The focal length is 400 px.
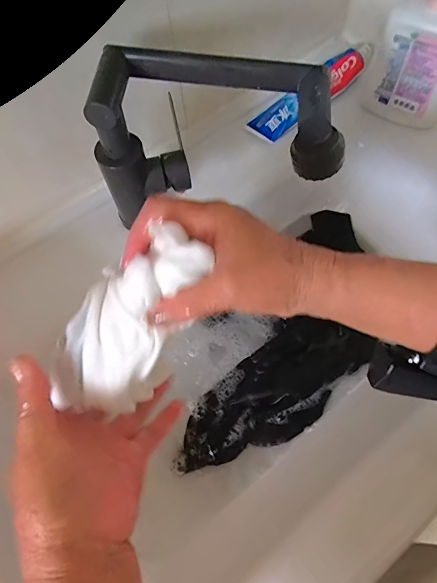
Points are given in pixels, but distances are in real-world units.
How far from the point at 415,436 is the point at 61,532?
36.6 cm

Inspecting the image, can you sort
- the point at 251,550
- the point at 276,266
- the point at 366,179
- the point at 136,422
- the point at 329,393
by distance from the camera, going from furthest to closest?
1. the point at 366,179
2. the point at 329,393
3. the point at 251,550
4. the point at 136,422
5. the point at 276,266

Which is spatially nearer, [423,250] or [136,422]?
[136,422]

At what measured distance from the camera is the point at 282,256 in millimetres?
237

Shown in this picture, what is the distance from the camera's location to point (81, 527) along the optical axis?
23.1cm

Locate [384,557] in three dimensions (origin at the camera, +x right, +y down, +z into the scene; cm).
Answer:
(17.0, 27.2, 41.2)

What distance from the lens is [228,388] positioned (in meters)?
0.49

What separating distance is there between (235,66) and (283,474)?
16.55 inches

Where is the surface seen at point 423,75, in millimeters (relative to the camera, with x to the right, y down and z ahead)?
(238, -251, 466)

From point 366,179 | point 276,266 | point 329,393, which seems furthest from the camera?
point 366,179

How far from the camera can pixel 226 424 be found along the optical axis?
0.47 m

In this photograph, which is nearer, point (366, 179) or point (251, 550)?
point (251, 550)

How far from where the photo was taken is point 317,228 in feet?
1.94

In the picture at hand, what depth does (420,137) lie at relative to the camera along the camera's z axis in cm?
50.4

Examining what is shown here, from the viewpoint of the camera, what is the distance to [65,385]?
26.9cm

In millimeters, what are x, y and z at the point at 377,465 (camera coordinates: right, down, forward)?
(174, 191, 441)

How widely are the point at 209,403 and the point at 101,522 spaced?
24.8 centimetres

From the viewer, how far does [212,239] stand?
243 millimetres

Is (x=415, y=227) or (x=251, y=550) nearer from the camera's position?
(x=251, y=550)

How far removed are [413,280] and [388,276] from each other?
0.01m

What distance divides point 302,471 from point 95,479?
274 millimetres

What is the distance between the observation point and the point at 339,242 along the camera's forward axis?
581mm

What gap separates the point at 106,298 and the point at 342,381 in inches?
13.02
